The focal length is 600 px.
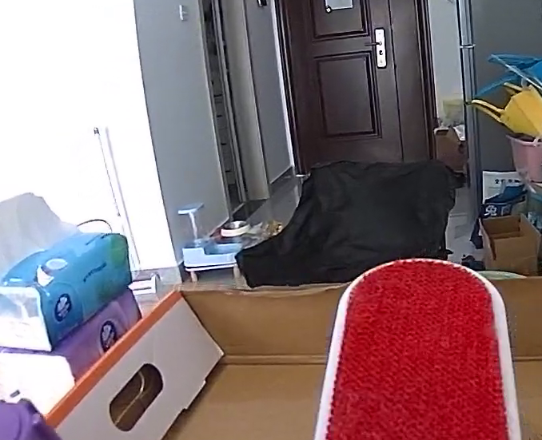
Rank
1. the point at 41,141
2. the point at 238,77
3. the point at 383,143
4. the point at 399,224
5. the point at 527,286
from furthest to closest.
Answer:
the point at 383,143
the point at 238,77
the point at 41,141
the point at 399,224
the point at 527,286

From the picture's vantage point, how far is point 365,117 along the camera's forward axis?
4551mm

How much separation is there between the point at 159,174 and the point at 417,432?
9.006 ft

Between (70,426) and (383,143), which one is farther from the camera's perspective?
(383,143)

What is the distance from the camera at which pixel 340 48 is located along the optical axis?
4446 millimetres

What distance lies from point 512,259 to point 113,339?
1802 mm

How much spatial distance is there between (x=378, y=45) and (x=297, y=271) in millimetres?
3202

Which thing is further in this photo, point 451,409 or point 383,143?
point 383,143

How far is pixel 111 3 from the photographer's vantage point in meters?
2.581

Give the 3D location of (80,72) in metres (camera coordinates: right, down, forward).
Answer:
(-0.933, -0.721, 2.704)

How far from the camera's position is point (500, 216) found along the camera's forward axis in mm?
2237

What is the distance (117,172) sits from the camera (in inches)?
110.24

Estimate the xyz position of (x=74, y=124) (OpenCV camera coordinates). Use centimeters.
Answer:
(-97.0, -48.6, 278.6)

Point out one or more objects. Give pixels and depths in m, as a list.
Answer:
- red-faced white brush (416,427): 0.123 m

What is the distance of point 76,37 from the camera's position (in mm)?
2660

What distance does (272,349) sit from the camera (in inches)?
18.53

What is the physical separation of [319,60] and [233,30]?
0.854 meters

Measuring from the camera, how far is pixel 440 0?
13.537 feet
